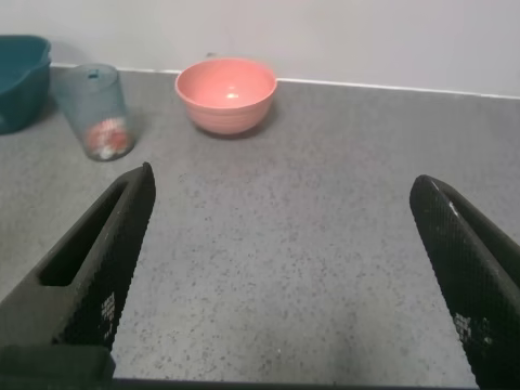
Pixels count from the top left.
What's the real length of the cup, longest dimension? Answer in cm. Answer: 13.6 centimetres
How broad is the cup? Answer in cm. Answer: 7.2 centimetres
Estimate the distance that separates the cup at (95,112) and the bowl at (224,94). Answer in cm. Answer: 21.6 centimetres
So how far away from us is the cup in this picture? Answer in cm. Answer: 43.8 centimetres
